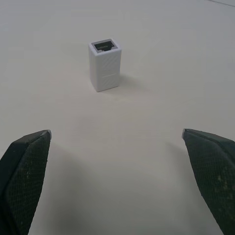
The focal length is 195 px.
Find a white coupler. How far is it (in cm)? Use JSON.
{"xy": [105, 65], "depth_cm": 13.8}
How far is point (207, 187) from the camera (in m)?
0.077
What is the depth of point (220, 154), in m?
0.069
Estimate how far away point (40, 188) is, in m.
0.084
